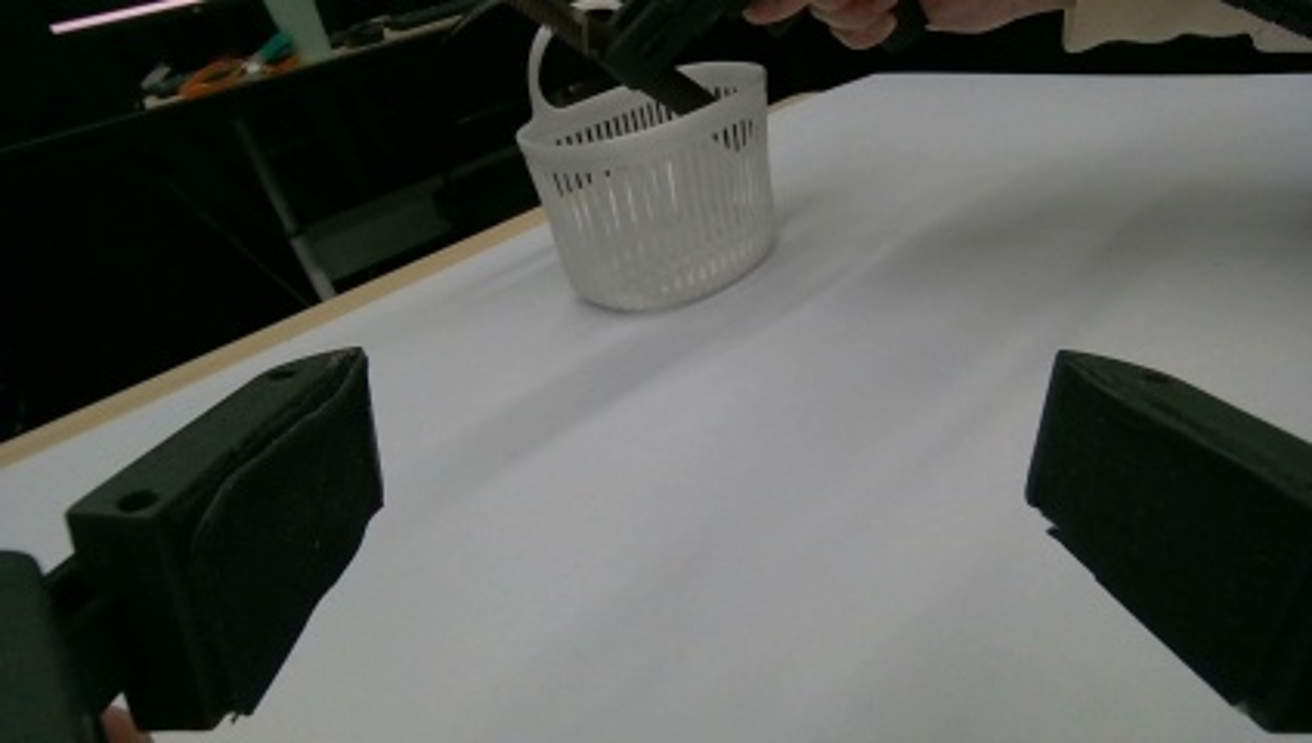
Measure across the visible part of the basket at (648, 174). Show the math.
Real size ~ 12.9 cm
Edges: (526, 162), (771, 198)
Size in the image = sqrt((771 - 526)**2 + (198 - 162)**2) = 248 px
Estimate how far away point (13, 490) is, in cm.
33.5
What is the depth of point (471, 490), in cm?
26.7
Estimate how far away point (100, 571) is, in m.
0.06
